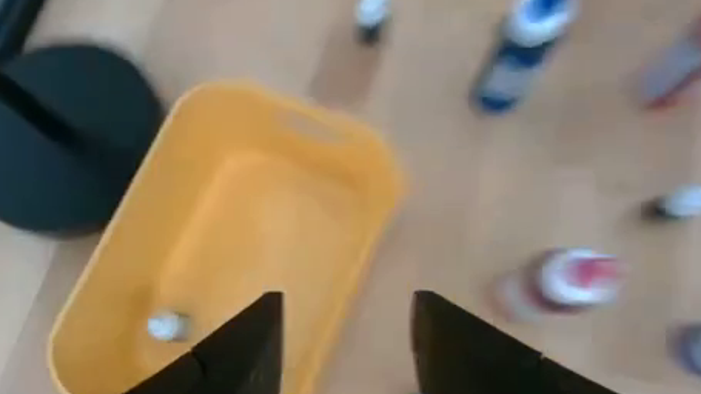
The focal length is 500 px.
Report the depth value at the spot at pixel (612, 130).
38.7 cm

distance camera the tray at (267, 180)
36.0 cm

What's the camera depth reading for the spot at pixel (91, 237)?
34.4 cm

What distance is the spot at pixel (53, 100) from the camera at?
34.7 cm

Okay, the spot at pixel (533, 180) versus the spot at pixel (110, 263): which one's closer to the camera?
the spot at pixel (110, 263)

